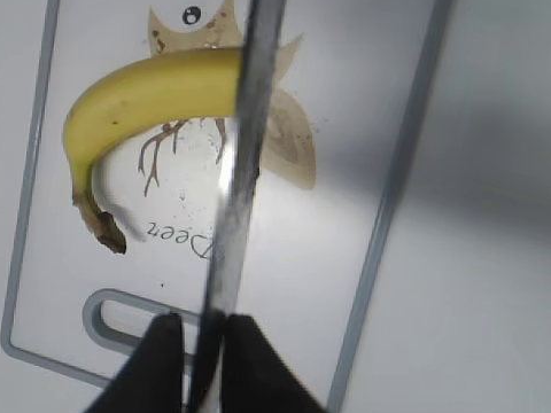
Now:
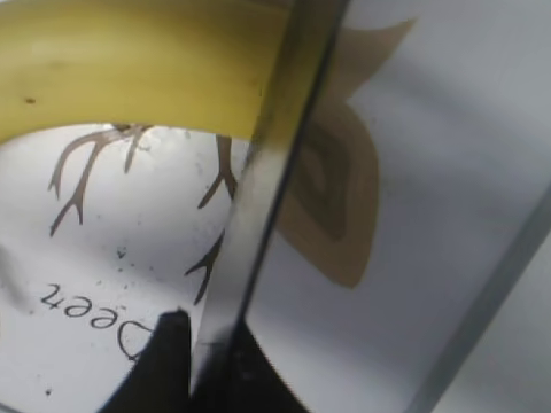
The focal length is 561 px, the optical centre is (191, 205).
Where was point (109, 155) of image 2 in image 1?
[164, 146]
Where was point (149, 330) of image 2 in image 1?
[206, 238]
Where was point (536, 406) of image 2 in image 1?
[453, 243]
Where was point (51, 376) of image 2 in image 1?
[161, 275]
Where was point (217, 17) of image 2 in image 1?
[188, 63]
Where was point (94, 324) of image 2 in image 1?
[178, 240]
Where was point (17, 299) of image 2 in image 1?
[136, 235]
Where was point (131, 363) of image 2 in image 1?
[202, 259]
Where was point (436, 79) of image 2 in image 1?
[324, 62]
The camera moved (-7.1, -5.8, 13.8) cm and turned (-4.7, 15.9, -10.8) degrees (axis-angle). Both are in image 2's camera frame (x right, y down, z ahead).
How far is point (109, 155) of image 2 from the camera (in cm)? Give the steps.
In image 1: (164, 146)
Lens distortion: small
Corrected for the turn = (164, 146) rotated by (4.7, -15.9, 10.8) degrees = (18, 75)
Disparity in x = 18 - 109 = -91 px
Pixels from centre = 18 - 191 = -173 px
Depth = (focal length × move right - pixels from centre × move ahead) / disparity = (561 × (-7.1) - (-173) × 13.8) / (-91) = (-3983.1 - (-2387.4)) / (-91) = -1595.7 / (-91) = 17.5 cm
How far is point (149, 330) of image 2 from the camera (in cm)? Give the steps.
In image 1: (206, 238)
Lens distortion: small
Corrected for the turn = (206, 238) rotated by (4.7, -15.9, 10.8) degrees = (46, 179)
Disparity in y = 179 - 330 = -151 px
Pixels from centre = 179 - 205 = -26 px
Depth = (focal length × move down - pixels from centre × move ahead) / disparity = (561 × (-5.8) - (-26) × 13.8) / (-151) = (-3253.8 - (-358.8)) / (-151) = -2895 / (-151) = 19.2 cm
